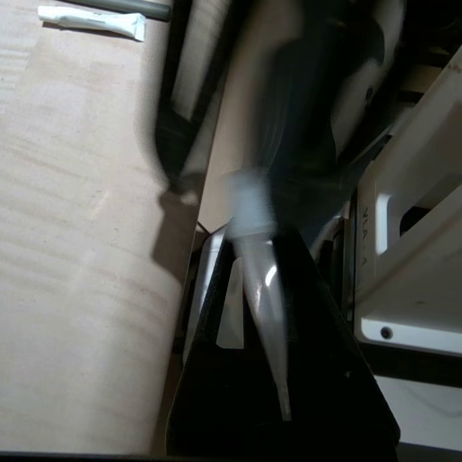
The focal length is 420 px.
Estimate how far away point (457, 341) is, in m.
0.385
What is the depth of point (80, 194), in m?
0.250
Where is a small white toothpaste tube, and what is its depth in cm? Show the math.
Location: (128, 24)
Edges: (39, 18), (144, 28)
Apparent size = √((144 - 39)² + (28 - 18)²) = 105 px
Actual size ≈ 7.3 cm
Depth = focal length · actual size / apparent size = 420 · 7.3 / 105 = 29.2 cm
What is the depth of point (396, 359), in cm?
37.6
